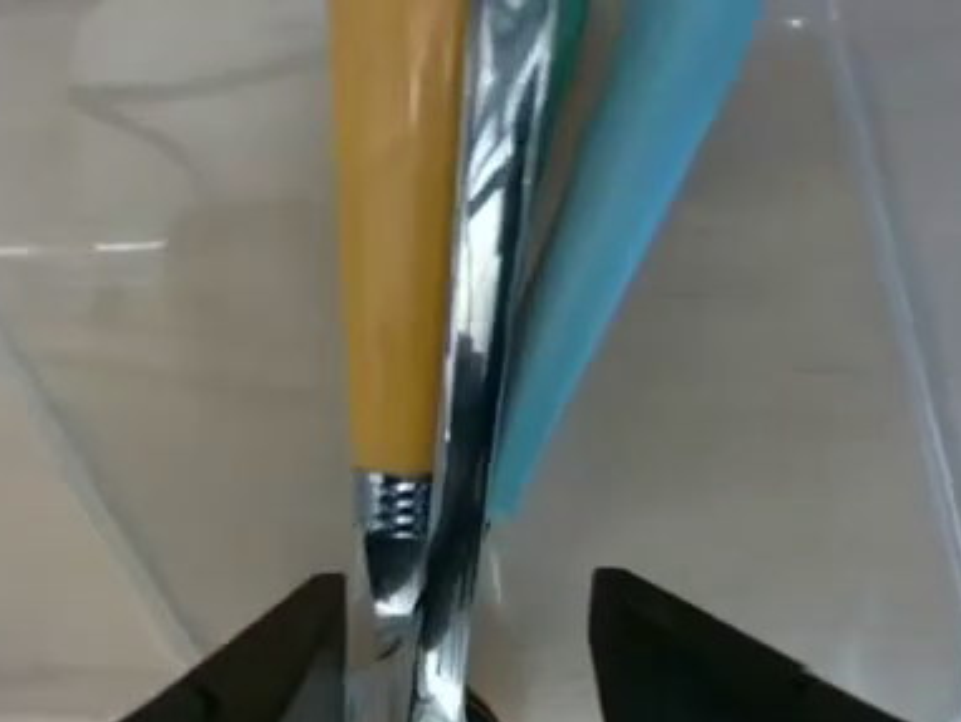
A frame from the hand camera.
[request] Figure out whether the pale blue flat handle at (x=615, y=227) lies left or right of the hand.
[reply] right
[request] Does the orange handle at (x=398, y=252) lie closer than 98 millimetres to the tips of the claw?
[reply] Yes
